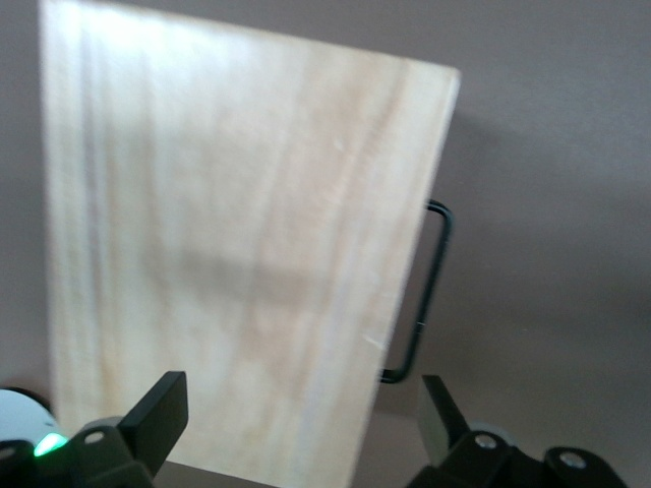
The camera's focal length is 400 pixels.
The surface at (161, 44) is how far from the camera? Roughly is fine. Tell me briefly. 24 centimetres, roughly.
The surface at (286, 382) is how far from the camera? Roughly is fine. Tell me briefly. 30 centimetres, roughly.
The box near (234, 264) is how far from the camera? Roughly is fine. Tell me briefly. 28 centimetres, roughly.
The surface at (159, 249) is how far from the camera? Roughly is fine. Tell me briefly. 28 centimetres, roughly.
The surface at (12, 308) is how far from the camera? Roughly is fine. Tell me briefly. 56 centimetres, roughly.
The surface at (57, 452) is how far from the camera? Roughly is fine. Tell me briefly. 10 centimetres, roughly.
